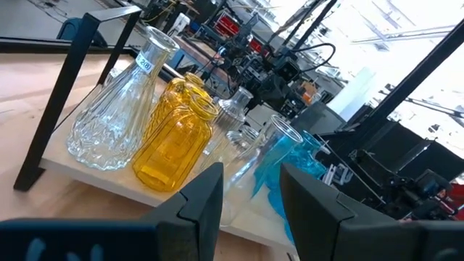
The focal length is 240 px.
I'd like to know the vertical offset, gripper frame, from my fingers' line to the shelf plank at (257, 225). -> Down by 0.187 m.
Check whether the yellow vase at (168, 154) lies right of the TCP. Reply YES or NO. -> NO.
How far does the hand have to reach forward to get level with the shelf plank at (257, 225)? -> 0.176 m.
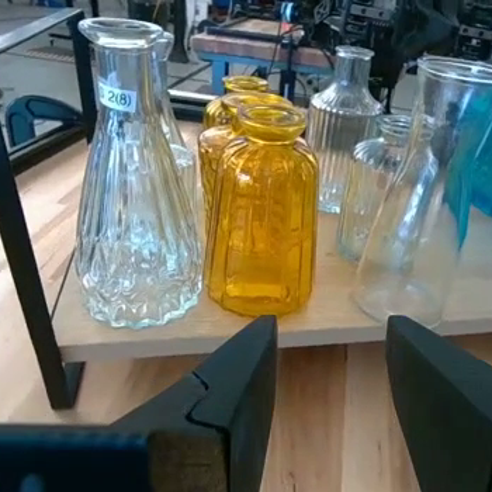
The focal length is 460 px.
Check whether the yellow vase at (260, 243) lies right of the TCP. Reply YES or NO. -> NO.
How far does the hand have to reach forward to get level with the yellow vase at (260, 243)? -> 0.139 m.
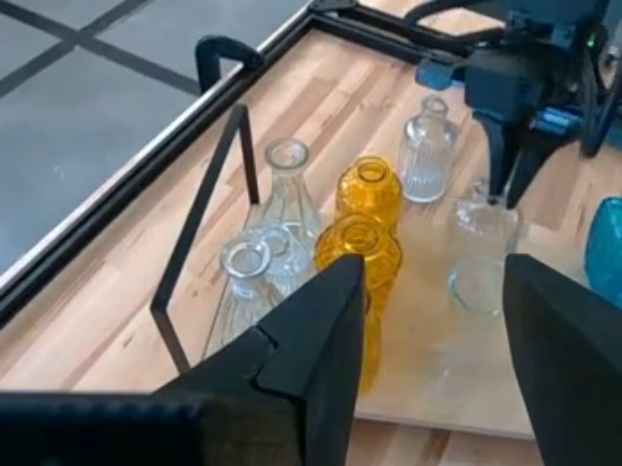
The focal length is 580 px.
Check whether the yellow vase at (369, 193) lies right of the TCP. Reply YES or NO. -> NO.
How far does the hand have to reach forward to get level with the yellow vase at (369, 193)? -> 0.378 m.
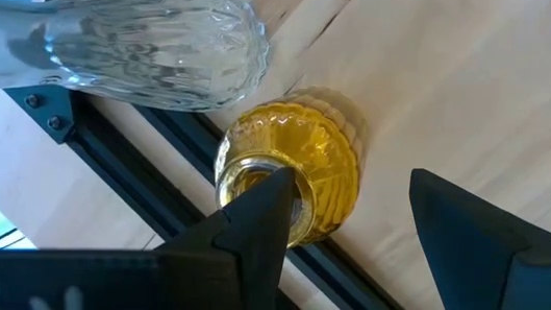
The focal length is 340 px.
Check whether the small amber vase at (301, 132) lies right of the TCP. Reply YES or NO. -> NO.
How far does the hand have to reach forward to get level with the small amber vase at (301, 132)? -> 0.014 m.
